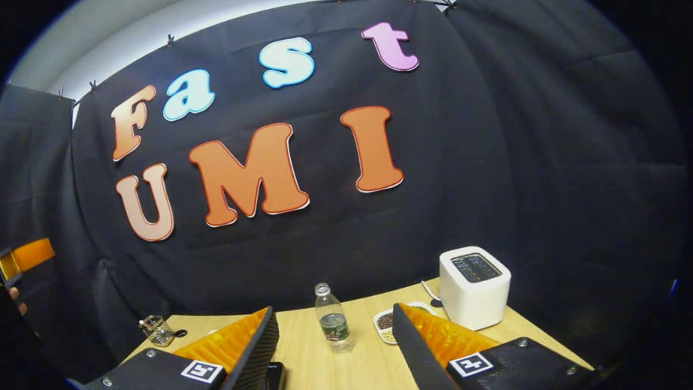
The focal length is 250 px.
pixel (425, 37) depth (from camera): 28.0 inches
the bottle near (331, 316) depth from viewpoint: 16.2 inches
pixel (312, 382) distance from viewpoint: 13.2 inches
Euclidean the bottle near (331, 316)–pixel (361, 297): 14.4 inches
closer to camera (pixel (403, 234) vs pixel (282, 335)): Pixel (282, 335)
